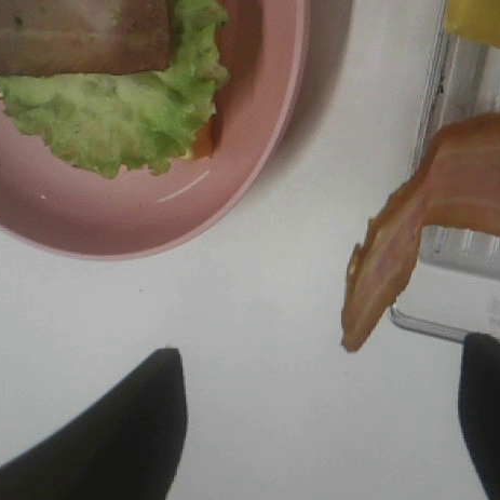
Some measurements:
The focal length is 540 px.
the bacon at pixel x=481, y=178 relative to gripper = Right: 2.6 in; up: 0.8 in; forward: 3.7 in
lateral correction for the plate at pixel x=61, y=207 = Left
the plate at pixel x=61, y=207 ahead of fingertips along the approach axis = 6.0 in
